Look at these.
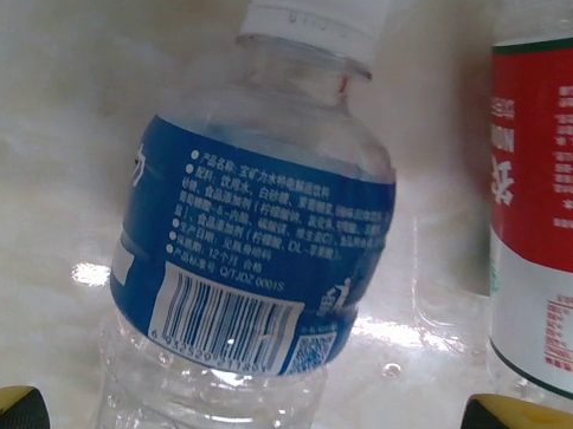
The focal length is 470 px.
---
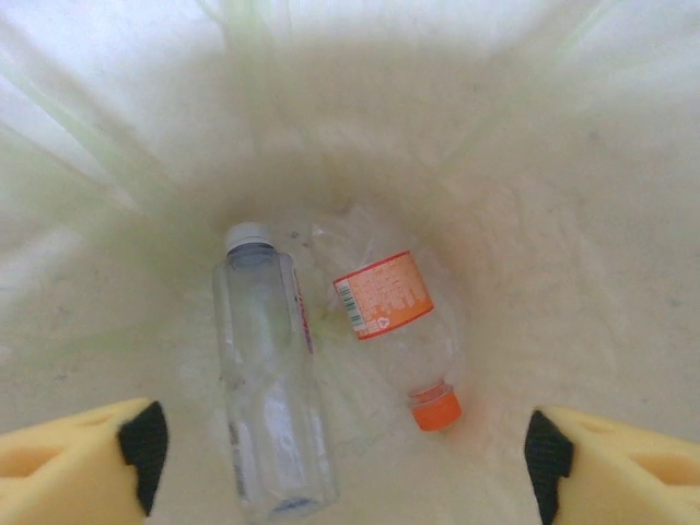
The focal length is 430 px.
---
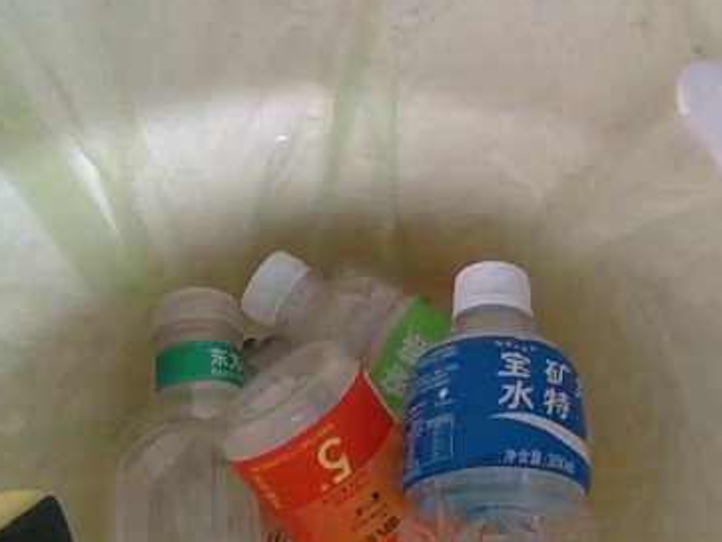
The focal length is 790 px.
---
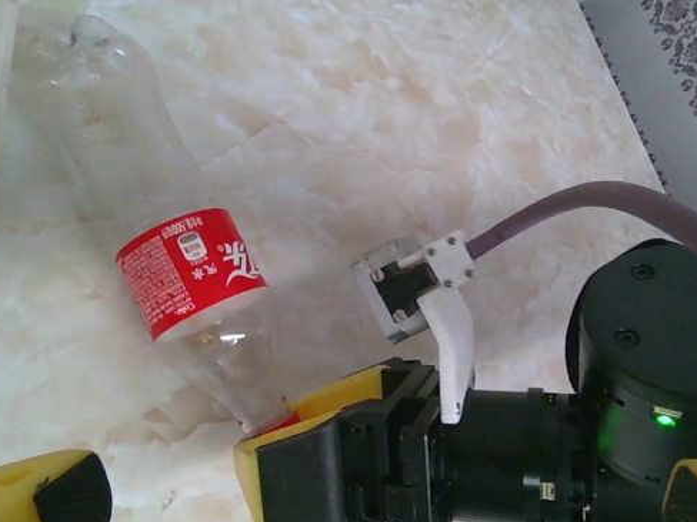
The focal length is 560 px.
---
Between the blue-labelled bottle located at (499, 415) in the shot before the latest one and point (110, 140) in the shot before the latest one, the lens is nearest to the blue-labelled bottle located at (499, 415) in the shot before the latest one.
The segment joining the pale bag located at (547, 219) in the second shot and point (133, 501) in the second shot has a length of 16 centimeters.
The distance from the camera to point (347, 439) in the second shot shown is 30 centimeters.
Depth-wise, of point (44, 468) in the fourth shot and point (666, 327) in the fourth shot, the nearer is point (44, 468) in the fourth shot.
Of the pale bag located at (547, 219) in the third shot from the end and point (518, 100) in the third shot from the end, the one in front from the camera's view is point (518, 100) in the third shot from the end.
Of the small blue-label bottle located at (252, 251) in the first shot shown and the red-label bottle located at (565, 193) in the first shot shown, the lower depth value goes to the small blue-label bottle.
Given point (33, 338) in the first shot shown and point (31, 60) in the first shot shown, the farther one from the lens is point (33, 338) in the first shot shown.
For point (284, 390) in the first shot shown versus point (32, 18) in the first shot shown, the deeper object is point (284, 390) in the first shot shown.
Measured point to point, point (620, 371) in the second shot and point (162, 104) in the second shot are 19 centimeters apart.
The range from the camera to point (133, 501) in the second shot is 8 centimeters.
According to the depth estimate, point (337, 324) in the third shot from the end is 31 centimeters from the camera.
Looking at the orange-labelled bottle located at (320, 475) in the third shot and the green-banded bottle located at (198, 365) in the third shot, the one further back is the green-banded bottle.
